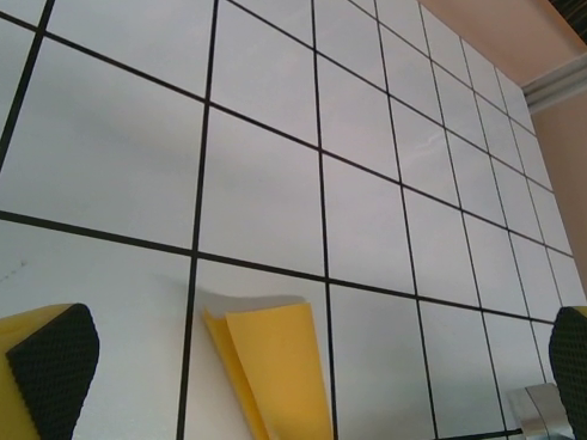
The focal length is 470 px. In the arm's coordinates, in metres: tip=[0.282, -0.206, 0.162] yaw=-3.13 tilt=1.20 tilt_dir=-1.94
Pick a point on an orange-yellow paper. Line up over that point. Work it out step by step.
Orange-yellow paper: pixel (267, 347)
Where the gripper would land: (52, 393)
Gap right in the image ≈ 0.102 m
Gap up in the image ≈ 0.032 m
Image right, in the arm's axes = (cos(yaw), sin(yaw)) = (cos(-3.13), sin(-3.13)) = (-1.000, -0.012)
Image up, in the arm's axes = (-sin(yaw), cos(yaw)) = (0.012, -1.000)
Move = gap right · image right + gap up · image up = 0.102 · (-1.000, -0.012) + 0.032 · (0.012, -1.000) = (-0.102, -0.033) m
Goal = tip + move = (0.282, -0.206) + (-0.102, -0.033) = (0.180, -0.239) m
Length of the move = √((-0.102)² + (-0.033)²) = 0.107 m
Lined up before the move (within 0.02 m)? 0.107 ≥ 0.02, so no
